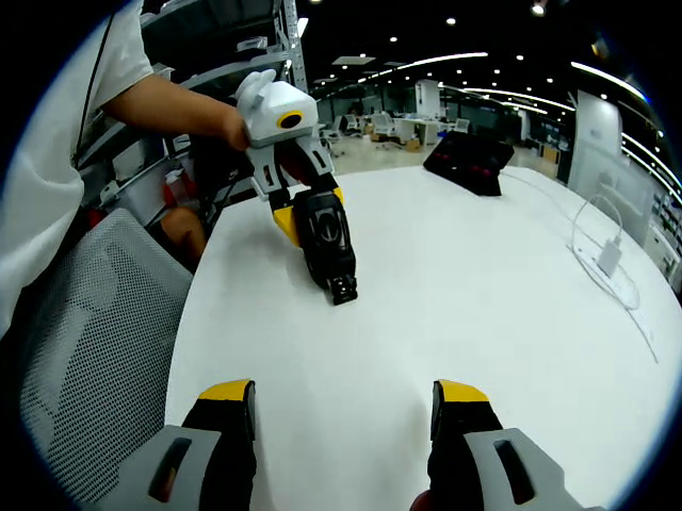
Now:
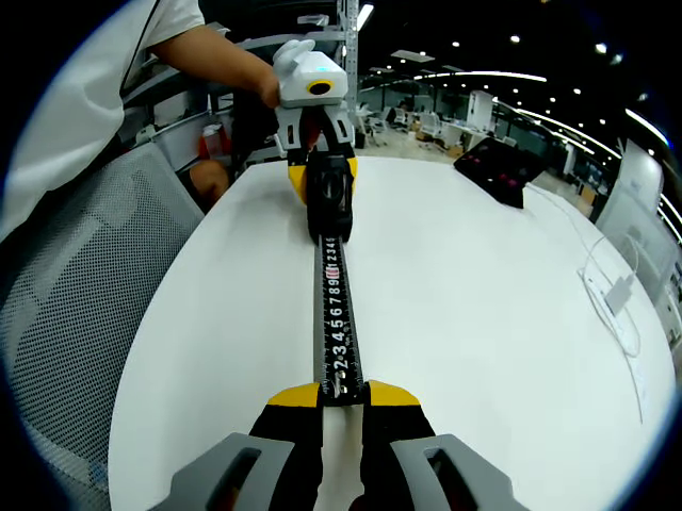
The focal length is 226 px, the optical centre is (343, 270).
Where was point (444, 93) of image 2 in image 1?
[390, 89]
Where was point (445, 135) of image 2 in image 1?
[400, 131]
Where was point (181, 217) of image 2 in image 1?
[170, 282]
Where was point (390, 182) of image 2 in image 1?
[370, 200]
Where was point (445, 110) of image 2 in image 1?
[394, 105]
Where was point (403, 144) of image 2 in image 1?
[360, 149]
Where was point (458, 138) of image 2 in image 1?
[413, 131]
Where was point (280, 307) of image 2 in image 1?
[311, 363]
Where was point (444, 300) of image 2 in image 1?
[460, 314]
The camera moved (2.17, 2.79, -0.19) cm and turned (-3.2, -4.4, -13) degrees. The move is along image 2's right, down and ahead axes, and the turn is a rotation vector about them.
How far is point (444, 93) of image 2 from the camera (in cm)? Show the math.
Same point in image 1: (390, 89)
Lens distortion: too large to triangulate
Depth by eye ≈ 373.9 cm
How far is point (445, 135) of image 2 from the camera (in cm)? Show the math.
Same point in image 1: (400, 131)
Lens distortion: too large to triangulate
Depth by eye ≈ 335.4 cm
